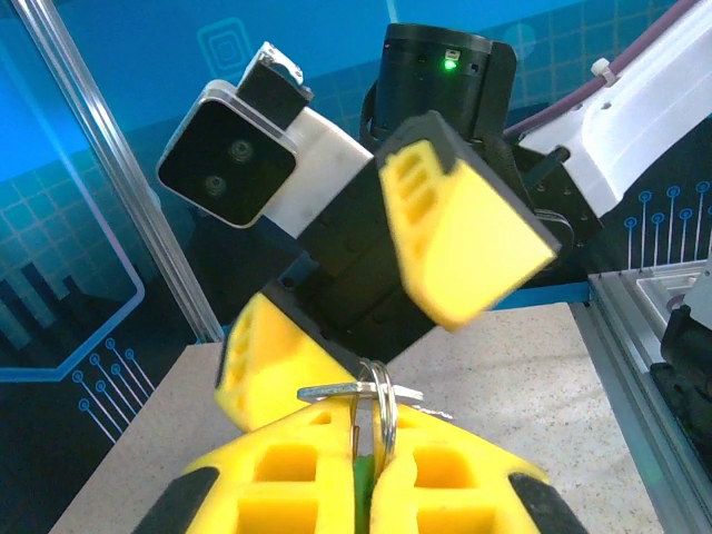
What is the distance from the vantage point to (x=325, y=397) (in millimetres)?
88

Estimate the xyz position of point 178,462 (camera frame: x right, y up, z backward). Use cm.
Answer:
(-24.8, -27.3, -60.0)

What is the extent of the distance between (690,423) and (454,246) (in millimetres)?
496

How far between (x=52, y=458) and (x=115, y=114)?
52.7cm

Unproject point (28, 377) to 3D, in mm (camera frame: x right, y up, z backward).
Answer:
(-431, -147, -564)

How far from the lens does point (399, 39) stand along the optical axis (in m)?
0.21

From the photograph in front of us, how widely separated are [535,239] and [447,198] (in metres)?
0.02

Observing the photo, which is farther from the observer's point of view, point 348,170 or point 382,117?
point 382,117

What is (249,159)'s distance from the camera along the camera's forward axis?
161 millimetres

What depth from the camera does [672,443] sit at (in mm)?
437

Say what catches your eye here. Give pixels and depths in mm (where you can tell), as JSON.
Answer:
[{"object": "green light", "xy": [448, 63], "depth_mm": 205}, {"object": "green-headed key", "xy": [362, 490]}, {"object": "keyring", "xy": [382, 401]}]

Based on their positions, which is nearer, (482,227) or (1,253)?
(482,227)

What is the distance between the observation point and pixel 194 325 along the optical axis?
876mm

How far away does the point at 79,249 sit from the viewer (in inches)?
25.97

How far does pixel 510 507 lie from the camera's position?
55mm

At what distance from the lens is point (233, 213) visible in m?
0.17

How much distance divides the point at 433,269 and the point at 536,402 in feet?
1.65

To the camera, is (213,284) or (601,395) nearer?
(601,395)
